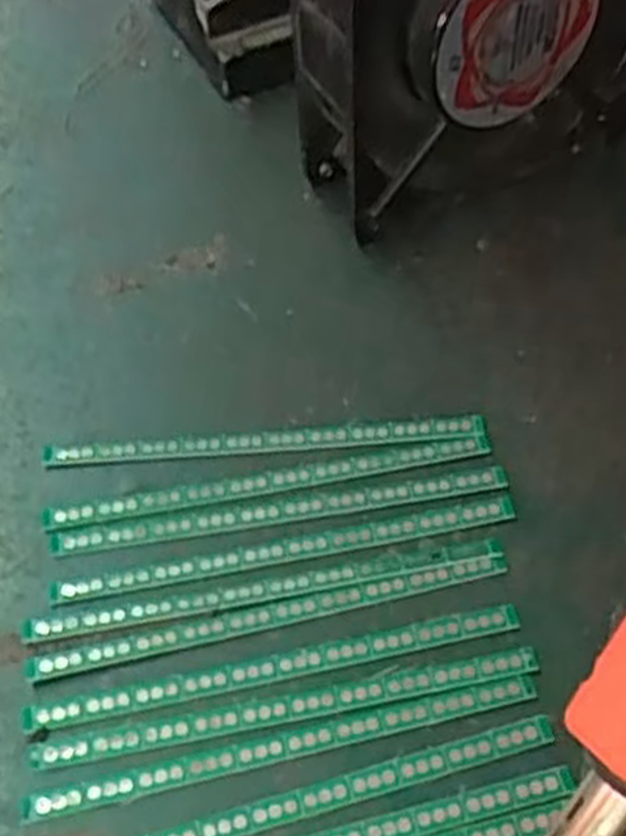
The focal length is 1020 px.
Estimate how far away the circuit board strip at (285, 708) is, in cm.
26.9
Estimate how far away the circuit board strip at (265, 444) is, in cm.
31.4
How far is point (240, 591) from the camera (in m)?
0.285
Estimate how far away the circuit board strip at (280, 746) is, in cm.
26.3
